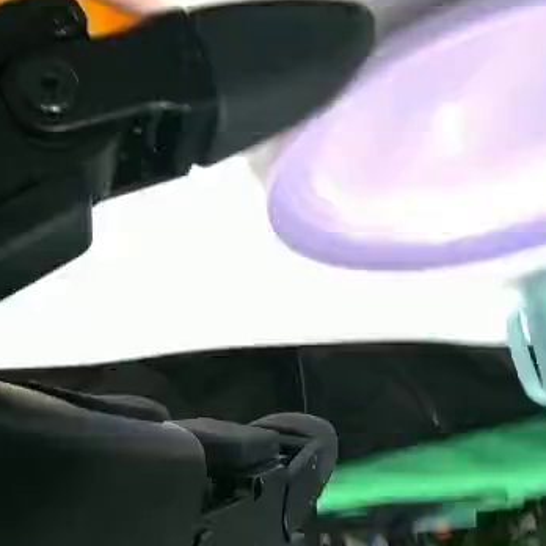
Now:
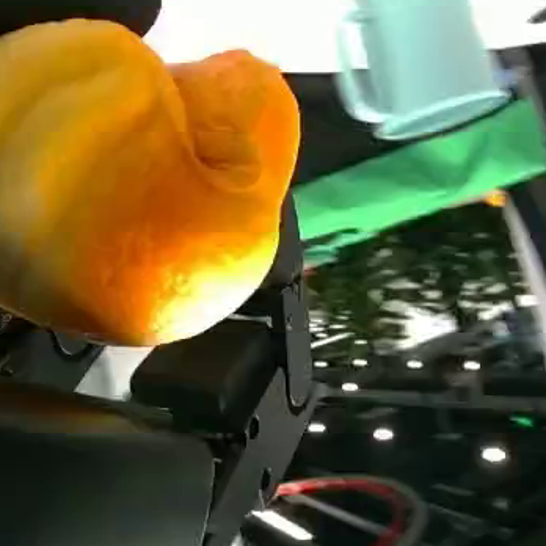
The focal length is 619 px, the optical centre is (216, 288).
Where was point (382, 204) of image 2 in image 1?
[538, 471]
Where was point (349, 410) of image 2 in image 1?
out of view
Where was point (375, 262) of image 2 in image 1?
[520, 535]
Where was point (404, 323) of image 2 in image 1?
out of view
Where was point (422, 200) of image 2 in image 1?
out of view
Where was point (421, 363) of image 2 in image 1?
out of view
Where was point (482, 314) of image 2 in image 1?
out of view
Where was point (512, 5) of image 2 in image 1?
out of view
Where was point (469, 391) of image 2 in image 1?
out of view
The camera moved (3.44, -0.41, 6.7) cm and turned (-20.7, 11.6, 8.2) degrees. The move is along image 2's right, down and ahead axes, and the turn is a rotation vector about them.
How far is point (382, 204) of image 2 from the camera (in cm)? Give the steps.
Match in image 1: (538, 471)
Lens distortion: small
Corrected for the turn = (538, 471) rotated by (20.7, -11.6, -8.2) degrees = (390, 203)
Parallax in x = 390 - 382 = 8 px, too small to triangulate
Depth ~ 93.9 cm
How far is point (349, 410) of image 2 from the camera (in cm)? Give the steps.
Match in image 1: out of view, so can't triangulate
Depth ~ 488.0 cm
